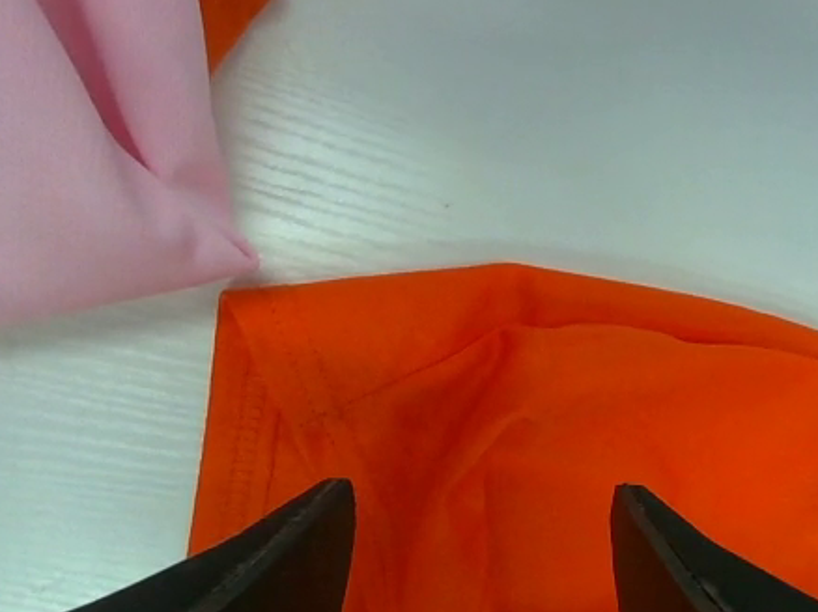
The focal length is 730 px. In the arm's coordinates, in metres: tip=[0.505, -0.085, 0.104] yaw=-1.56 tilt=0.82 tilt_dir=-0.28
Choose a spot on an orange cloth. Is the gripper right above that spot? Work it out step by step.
Orange cloth: pixel (486, 398)
Where the gripper would land: (416, 448)
Gap right in the picture ≈ 0.020 m
Gap up in the picture ≈ 0.015 m
Picture right, in the arm's axes = (cos(yaw), sin(yaw)) = (cos(-1.56), sin(-1.56)) = (0.011, -1.000)
Picture up, in the arm's axes = (-sin(yaw), cos(yaw)) = (1.000, 0.011)
Move = gap right × picture right + gap up × picture up = 0.020 × (0.011, -1.000) + 0.015 × (1.000, 0.011) = (0.015, -0.020) m
Target = tip + move = (0.505, -0.085) + (0.015, -0.020) = (0.520, -0.105) m
Length of the move = √(0.015² + (-0.020)²) = 0.025 m
Lined up (within 0.02 m)? 0.025 ≥ 0.02, so no
